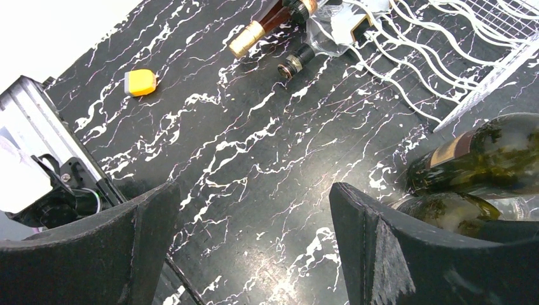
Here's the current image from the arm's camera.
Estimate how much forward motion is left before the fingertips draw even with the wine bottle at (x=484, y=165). 63 millimetres
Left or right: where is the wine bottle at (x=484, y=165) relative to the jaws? right
